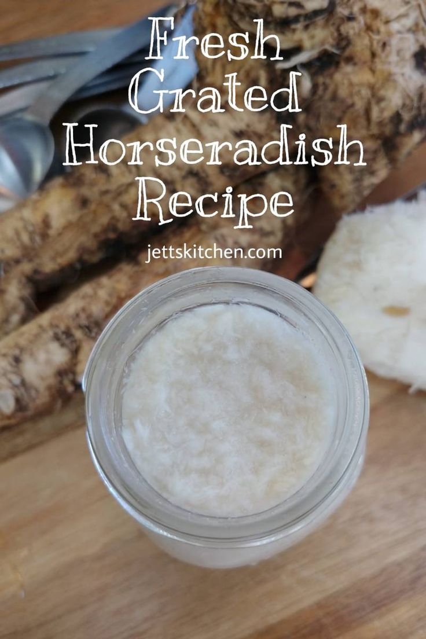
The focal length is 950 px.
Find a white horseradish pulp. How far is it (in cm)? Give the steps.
Pixel: (226, 409)
Opposite edges: (186, 507), (268, 311)
Apparent size = sqrt((268 - 186)**2 + (507 - 311)**2) = 212 px
Physical size ~ 5.7 cm
Depth = focal length * physical size / apparent size = 950 * 5.7 / 212 = 25.5 cm
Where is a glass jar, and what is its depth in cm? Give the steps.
Pixel: (231, 529)
Opposite edges: (193, 271), (257, 560)
Apparent size = sqrt((257 - 193)**2 + (560 - 271)**2) = 296 px
Physical size ~ 8.0 cm
Depth = focal length * physical size / apparent size = 950 * 8.0 / 296 = 25.7 cm
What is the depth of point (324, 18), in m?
0.296
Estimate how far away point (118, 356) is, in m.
0.266
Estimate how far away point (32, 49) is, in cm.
36.5
